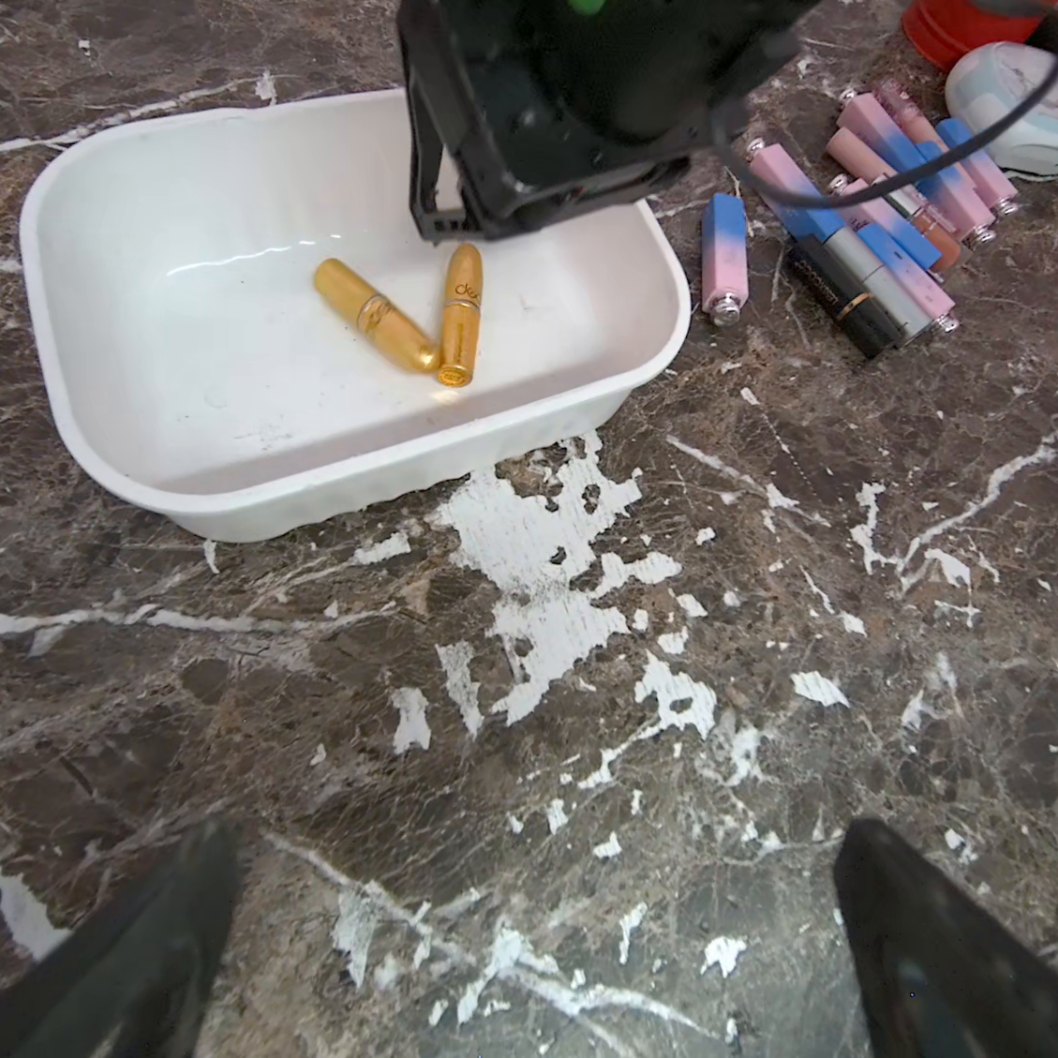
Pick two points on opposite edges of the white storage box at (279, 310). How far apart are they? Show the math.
True size ≈ 24.3 cm
Edge pixels: (42, 368), (654, 220)
Size in pixels = √((654 - 42)² + (368 - 220)²) = 630 px
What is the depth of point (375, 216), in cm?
32.4
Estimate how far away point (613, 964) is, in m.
0.23
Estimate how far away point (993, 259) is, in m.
0.43
